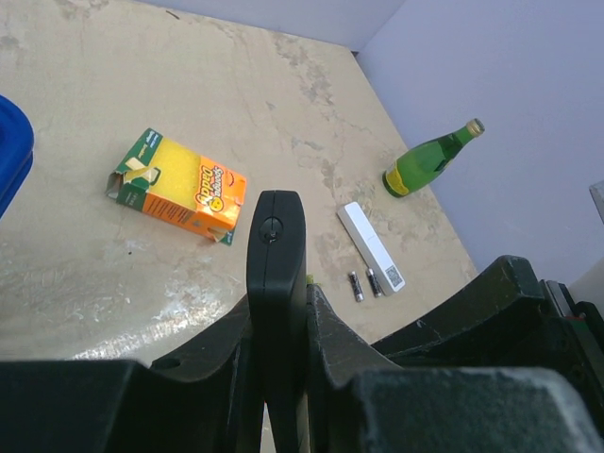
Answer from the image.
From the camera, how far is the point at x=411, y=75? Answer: 32.0 inches
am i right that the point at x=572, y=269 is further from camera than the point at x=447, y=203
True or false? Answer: false
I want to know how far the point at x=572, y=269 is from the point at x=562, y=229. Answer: 3.0 inches
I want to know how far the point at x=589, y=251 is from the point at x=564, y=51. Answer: 13.7 inches
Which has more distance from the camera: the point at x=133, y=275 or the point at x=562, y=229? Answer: the point at x=562, y=229
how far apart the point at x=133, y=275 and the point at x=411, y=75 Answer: 28.4 inches
